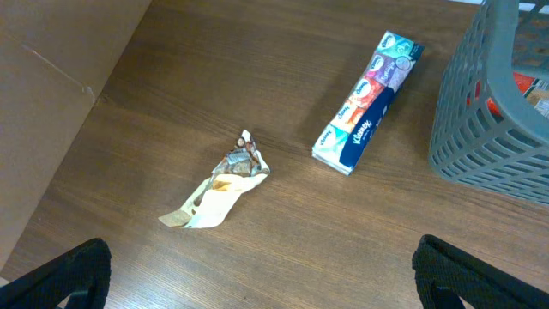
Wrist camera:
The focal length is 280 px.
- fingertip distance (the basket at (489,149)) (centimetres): 30.1
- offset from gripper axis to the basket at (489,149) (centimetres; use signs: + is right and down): [22.5, 5.0]
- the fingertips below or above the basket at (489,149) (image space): below
